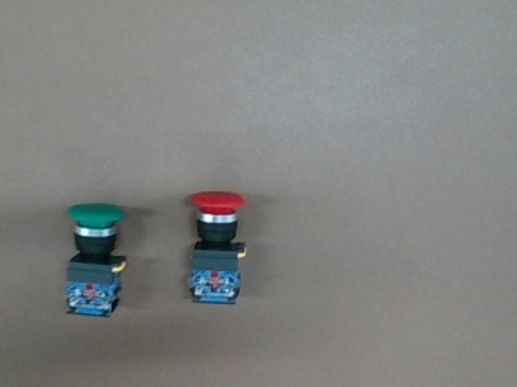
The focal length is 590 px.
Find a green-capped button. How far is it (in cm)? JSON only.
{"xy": [86, 214], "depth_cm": 40.8}
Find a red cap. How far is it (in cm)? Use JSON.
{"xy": [211, 201], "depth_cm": 40.9}
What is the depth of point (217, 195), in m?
0.424
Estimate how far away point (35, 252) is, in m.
0.440
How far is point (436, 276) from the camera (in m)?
0.449
